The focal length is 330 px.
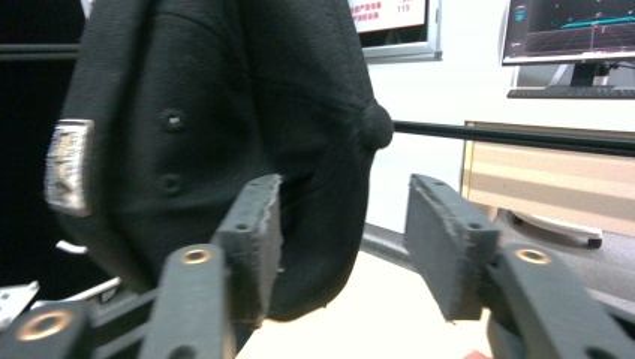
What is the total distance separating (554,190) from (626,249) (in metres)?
0.657

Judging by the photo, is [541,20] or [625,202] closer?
[625,202]

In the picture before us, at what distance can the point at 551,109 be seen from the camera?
1.064 meters

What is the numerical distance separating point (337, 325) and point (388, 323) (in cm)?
6.8

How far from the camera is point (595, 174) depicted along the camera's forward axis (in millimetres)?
1054

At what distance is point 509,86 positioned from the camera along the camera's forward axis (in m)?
1.472

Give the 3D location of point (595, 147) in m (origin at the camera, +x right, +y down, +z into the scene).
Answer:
(0.690, -0.079, 0.800)

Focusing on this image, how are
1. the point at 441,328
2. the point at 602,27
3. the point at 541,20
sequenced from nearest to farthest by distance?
1. the point at 441,328
2. the point at 602,27
3. the point at 541,20

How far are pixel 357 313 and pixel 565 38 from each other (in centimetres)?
145.3

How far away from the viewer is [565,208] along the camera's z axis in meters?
1.143

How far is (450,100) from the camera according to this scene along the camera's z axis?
1555 mm

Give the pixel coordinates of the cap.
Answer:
(225, 112)

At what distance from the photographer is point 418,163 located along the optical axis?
1.434 metres

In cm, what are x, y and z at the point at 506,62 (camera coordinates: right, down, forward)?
(83.5, -51.5, 142.0)

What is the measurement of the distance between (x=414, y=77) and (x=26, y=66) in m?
1.448

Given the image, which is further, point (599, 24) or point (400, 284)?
point (599, 24)

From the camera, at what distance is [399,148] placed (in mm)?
1474

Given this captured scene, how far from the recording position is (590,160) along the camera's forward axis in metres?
1.050
